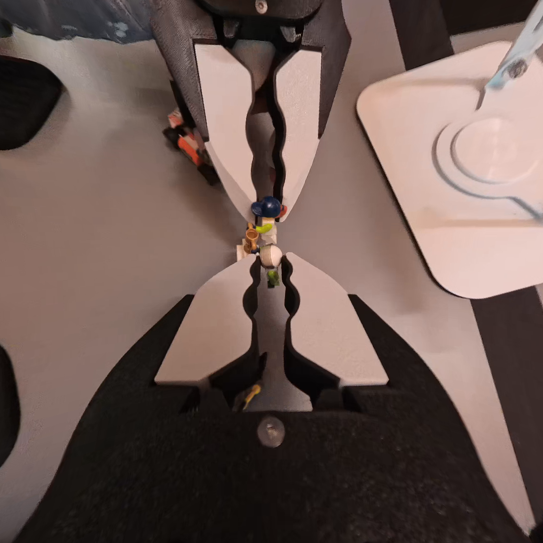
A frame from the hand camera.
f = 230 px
Q1. Quick one: depth of point 485,345?
A1. 170 millimetres

Q2. Quick one: depth of point 410,166?
A2. 207 millimetres

Q3. Quick one: depth of point 52,468?
A3. 194 millimetres

Q4. Quick one: depth of point 210,355?
A4. 70 millimetres

